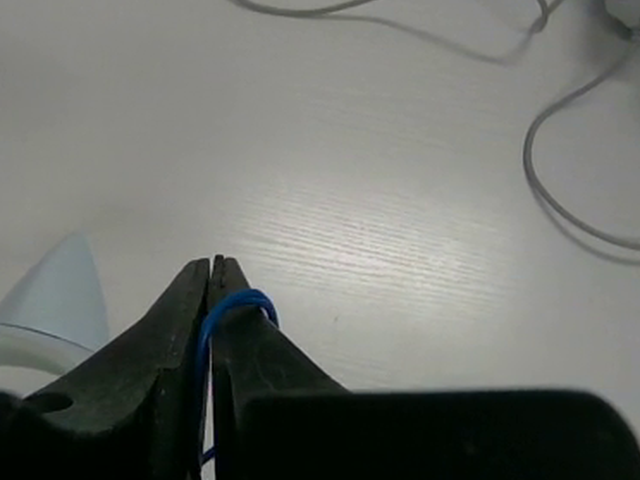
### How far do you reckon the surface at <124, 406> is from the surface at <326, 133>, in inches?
15 in.

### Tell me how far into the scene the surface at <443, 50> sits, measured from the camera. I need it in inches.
18 in.

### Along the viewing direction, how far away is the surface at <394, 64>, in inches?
18 in.

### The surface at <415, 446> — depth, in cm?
3 cm.

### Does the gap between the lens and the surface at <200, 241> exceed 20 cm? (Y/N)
Y.

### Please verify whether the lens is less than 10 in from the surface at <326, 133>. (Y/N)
N.

